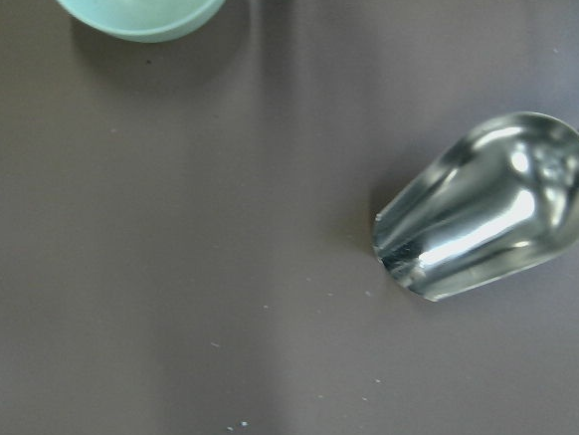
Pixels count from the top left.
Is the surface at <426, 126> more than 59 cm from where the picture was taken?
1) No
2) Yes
1
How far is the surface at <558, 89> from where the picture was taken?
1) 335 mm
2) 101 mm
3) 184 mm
1
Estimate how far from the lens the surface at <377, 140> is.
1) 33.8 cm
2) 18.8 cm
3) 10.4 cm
1
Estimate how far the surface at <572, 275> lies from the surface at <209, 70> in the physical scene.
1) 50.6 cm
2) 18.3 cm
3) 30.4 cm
3
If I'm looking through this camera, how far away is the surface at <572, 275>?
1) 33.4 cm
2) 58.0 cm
1
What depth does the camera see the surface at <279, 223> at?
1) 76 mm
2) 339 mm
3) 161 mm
2
